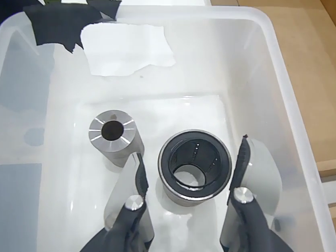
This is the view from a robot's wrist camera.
**Depth of the silver sleeve at (113, 142) from the viewer?**
15.4 cm

**Does the upright black-lined bearing at (195, 169) stretch wider than 7.5 cm? Answer yes or no.**
no

**Please estimate how far the silver sleeve at (113, 142) lies from the upright black-lined bearing at (195, 169).**
7.8 cm

**How far is the upright black-lined bearing at (195, 169) from where the picture was taken?**
18.9 cm

